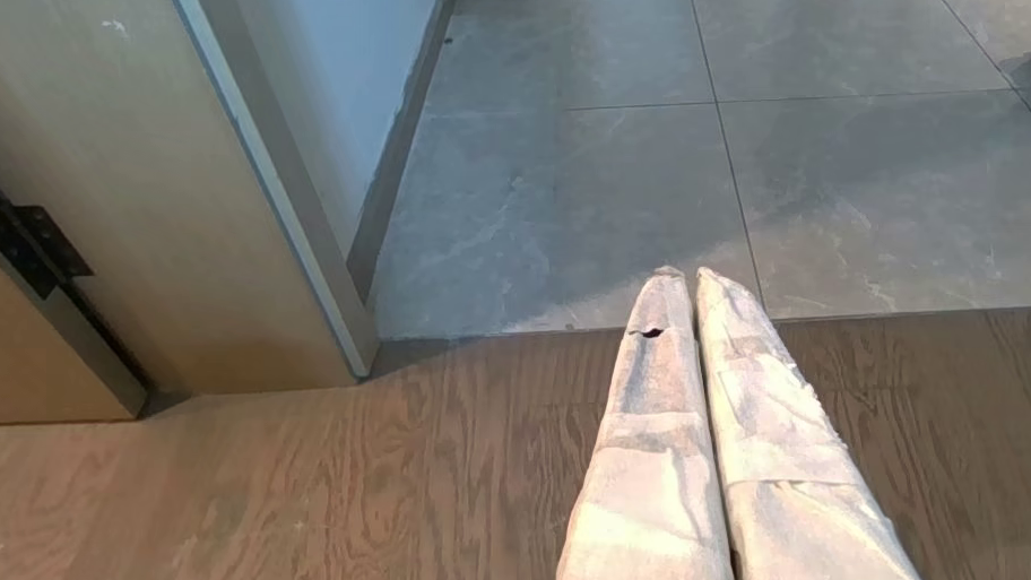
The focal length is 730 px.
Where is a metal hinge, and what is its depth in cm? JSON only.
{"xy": [29, 240], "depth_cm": 78.4}
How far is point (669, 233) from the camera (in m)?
1.183
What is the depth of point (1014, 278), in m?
1.089
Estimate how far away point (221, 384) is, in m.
0.961
